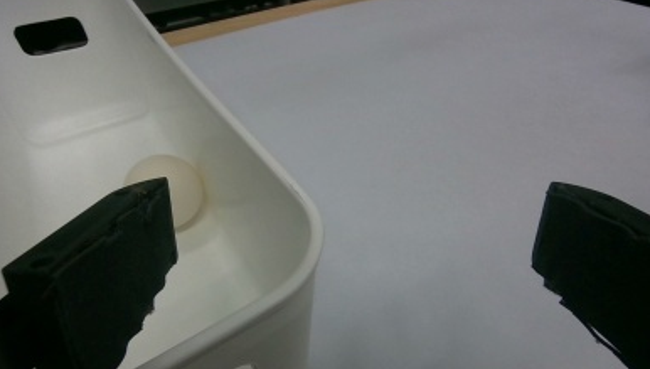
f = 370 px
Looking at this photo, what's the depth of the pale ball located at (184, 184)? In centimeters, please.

19.7

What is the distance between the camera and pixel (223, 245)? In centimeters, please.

19.7

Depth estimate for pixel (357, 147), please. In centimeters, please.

26.4

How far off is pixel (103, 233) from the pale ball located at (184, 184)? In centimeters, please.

13.9

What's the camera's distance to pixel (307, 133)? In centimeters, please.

27.5

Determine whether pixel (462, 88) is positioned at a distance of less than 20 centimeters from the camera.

no

